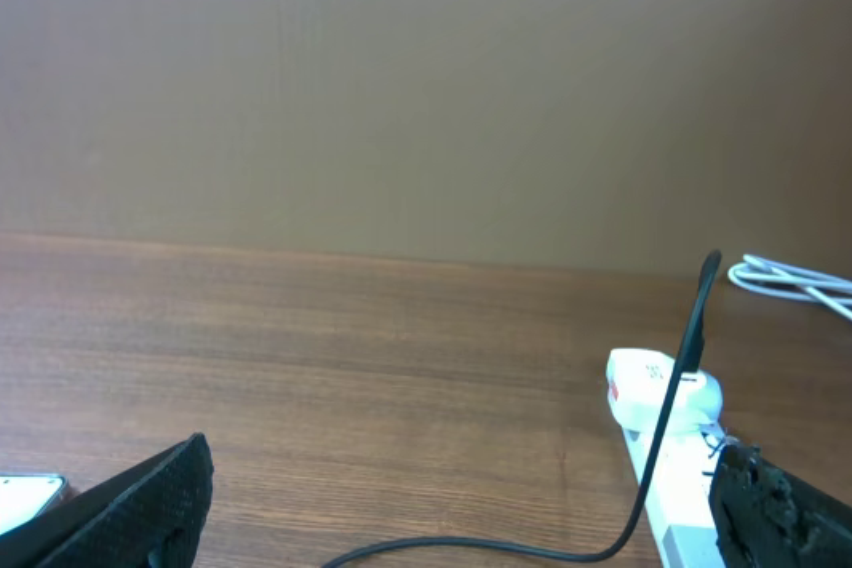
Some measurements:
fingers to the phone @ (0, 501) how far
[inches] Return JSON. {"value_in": 13.1}
